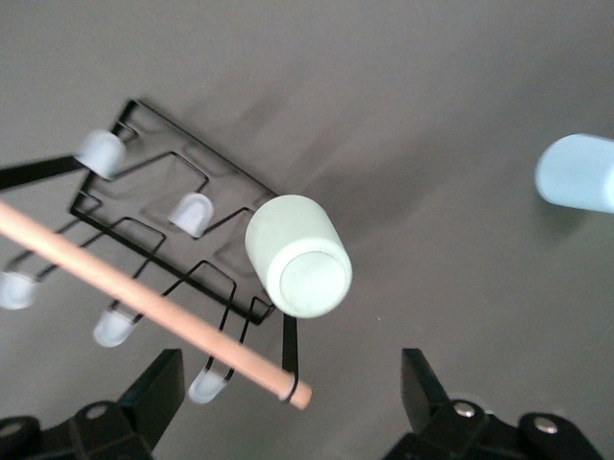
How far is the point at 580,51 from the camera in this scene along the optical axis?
361mm

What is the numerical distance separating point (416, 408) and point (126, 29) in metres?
0.370

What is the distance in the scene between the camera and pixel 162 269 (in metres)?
0.390

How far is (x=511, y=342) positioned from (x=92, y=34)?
1.823 ft

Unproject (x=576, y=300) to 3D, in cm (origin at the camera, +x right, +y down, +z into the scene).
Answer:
(32.2, 8.3, 44.4)

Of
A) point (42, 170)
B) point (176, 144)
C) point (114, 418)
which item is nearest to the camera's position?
point (114, 418)

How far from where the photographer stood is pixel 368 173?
0.380m

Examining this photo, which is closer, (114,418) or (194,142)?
(114,418)

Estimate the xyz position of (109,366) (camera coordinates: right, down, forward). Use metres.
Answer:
(-0.229, 0.155, 0.422)

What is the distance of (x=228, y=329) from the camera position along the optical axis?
414 millimetres

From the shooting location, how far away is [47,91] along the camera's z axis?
1.100 ft

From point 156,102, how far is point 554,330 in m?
0.518

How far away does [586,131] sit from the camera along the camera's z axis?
1.265 ft

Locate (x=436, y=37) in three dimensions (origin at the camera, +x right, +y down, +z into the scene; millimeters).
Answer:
(119, -183, 347)

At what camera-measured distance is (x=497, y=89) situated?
36.6 centimetres

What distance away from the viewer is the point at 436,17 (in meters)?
0.342

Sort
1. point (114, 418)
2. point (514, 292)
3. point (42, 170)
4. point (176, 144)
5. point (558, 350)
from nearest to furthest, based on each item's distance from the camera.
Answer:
point (114, 418), point (42, 170), point (176, 144), point (514, 292), point (558, 350)

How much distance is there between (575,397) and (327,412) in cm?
33.0

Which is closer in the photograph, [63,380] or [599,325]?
[63,380]

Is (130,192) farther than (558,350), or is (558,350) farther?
(558,350)

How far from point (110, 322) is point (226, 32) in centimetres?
26.3

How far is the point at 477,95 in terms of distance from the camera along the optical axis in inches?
14.40

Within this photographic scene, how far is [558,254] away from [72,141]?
1.739ft
